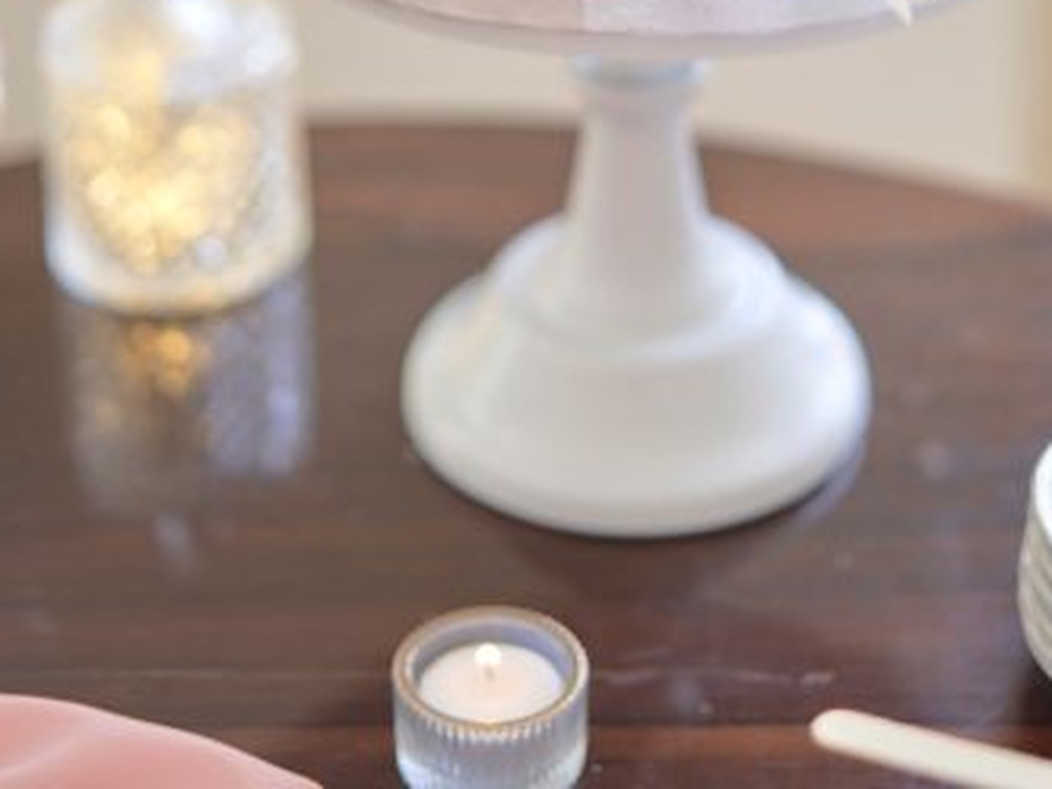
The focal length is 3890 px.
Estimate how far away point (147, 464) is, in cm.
119.6
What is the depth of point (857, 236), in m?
1.326
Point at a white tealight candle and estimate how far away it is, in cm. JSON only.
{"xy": [489, 682], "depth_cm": 105.1}
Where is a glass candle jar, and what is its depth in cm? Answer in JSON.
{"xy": [172, 134], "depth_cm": 129.7}
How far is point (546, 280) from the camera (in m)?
1.224
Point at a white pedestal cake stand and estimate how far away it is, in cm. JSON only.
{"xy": [632, 261], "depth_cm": 121.1}
